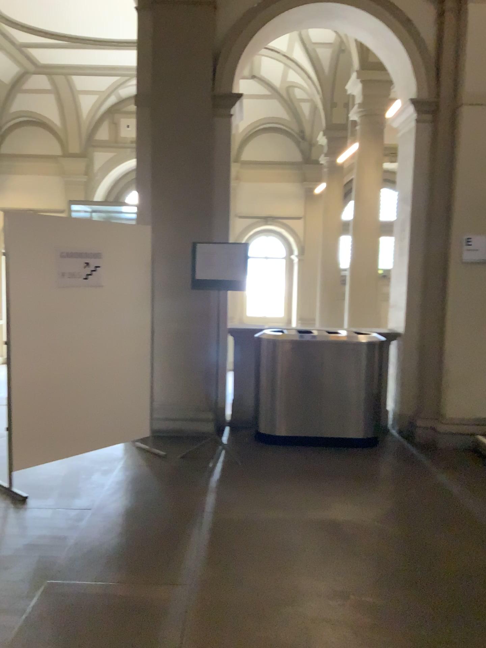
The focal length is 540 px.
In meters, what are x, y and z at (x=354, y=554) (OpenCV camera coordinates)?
(0.62, 1.30, 3.02)

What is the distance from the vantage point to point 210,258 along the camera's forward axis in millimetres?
4516

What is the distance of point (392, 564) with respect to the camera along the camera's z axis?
292 cm

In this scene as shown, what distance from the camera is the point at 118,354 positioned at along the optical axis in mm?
4410

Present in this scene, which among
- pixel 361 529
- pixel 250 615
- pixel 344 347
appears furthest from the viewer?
pixel 344 347

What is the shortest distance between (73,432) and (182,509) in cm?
115

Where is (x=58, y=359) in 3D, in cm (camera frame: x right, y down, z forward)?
(-137, 27, 397)

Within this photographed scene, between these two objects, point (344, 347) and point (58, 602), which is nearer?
point (58, 602)

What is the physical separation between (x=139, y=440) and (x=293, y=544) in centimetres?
204

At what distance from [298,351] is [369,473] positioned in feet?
3.97

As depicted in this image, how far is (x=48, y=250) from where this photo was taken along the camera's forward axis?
387cm

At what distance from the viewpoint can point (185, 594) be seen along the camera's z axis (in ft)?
8.55

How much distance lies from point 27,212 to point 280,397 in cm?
258

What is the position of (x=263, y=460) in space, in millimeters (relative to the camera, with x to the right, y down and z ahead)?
(159, 1149, 4480)

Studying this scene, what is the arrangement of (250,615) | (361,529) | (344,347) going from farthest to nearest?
(344,347), (361,529), (250,615)

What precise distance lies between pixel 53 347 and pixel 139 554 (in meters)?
1.67

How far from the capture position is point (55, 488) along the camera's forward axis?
12.5ft

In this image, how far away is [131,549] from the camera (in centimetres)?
302

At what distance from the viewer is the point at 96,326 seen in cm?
421

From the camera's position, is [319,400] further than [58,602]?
Yes

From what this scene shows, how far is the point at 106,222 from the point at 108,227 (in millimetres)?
44

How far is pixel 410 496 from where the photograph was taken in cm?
384
